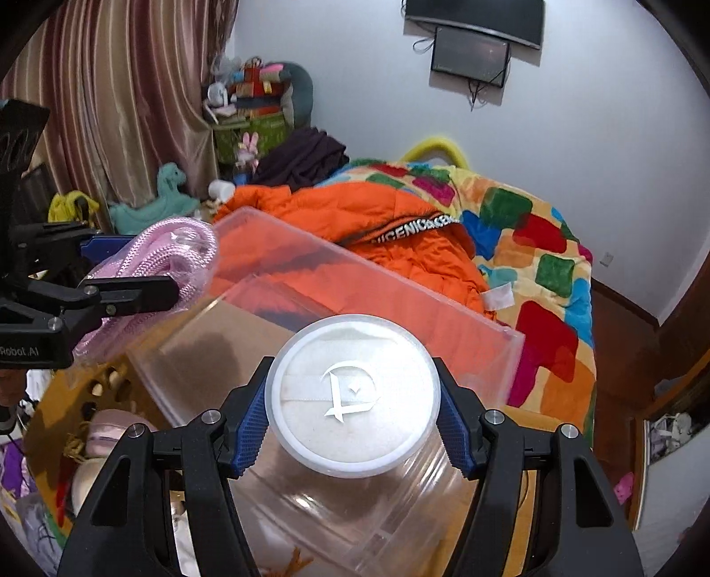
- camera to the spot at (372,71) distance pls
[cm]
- Roughly 121.2 cm from the viewpoint.
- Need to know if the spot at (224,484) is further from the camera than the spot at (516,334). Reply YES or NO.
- NO.
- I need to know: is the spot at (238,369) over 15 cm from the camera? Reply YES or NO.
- YES.
